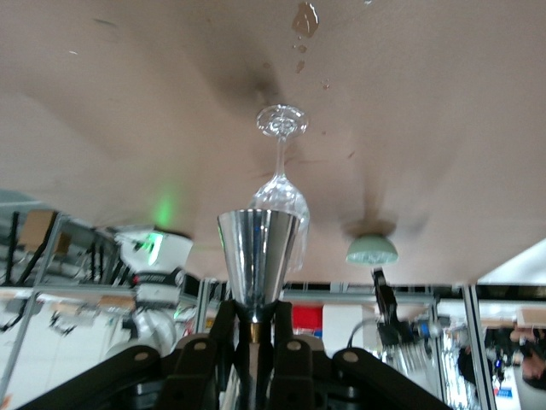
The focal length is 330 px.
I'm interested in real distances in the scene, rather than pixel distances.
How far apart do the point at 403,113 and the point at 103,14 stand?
13.59 inches

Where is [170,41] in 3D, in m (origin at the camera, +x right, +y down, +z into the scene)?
(-0.107, -0.169, 0.333)

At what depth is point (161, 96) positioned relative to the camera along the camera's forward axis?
410mm

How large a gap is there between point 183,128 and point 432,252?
833 mm

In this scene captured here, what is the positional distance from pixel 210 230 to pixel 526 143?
705 millimetres

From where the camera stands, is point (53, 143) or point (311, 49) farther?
point (53, 143)

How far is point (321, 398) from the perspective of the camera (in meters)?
0.109

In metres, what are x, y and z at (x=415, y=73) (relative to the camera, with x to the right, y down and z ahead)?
(0.151, -0.146, 0.353)

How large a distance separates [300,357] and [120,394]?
0.060 meters

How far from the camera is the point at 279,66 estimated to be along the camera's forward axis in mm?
355

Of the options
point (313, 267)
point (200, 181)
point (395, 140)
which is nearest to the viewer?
point (395, 140)

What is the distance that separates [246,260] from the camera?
156 mm

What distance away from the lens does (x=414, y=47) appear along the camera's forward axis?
0.324m

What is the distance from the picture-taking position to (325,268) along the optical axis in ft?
4.169

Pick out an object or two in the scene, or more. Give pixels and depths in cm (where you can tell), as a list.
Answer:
- jigger [258, 256]: 15.6 cm
- glass [280, 176]

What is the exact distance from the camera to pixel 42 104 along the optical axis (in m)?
0.436

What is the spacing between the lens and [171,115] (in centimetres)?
44.6

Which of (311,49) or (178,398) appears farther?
(311,49)
